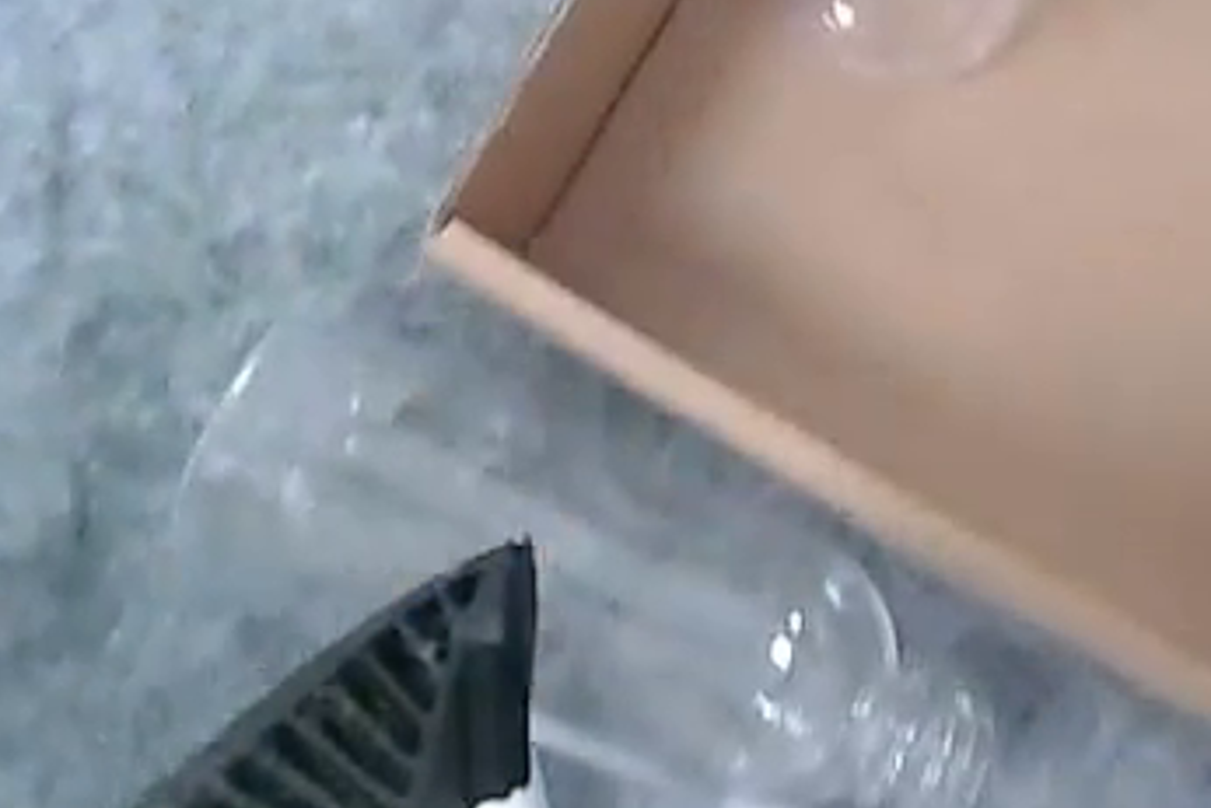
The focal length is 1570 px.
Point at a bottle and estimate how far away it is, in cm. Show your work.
Position in the image: (715, 662)
Edges: (221, 406), (985, 762)
Size in the image = √((985 − 221)² + (762 − 406)²) = 843 px
True size ≈ 13.4 cm
Depth = focal length × true size ÷ size in the image = 1570 × 13.4 ÷ 843 = 25.0 cm
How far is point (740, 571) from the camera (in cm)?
24.7
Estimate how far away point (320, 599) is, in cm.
24.9
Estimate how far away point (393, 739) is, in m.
0.108
